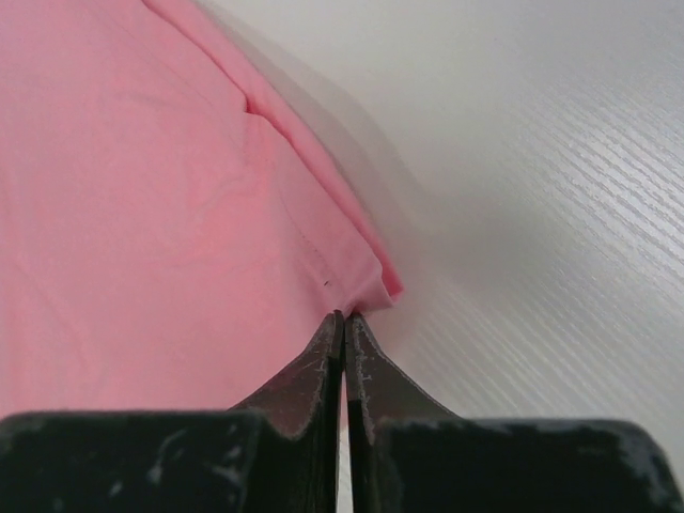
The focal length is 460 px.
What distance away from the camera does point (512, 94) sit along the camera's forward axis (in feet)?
0.54

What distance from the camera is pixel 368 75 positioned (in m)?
0.18

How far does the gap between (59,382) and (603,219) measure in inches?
11.53

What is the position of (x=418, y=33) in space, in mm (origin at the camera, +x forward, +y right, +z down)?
(176, 29, -86)

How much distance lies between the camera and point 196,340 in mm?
230

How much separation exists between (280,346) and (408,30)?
0.14 metres

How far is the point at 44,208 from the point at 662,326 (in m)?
0.30

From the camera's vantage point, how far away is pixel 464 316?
17.8cm

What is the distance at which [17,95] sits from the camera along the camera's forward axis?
267mm

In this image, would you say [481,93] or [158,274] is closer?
[481,93]

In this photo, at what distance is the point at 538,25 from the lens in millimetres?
160

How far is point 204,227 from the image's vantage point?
221 mm

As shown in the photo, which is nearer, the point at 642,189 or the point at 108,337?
the point at 642,189

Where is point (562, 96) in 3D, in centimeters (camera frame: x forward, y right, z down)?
(15.8, 7.7, -5.6)

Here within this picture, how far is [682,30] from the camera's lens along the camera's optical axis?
0.14 m

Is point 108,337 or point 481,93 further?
point 108,337

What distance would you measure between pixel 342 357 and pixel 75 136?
221 mm
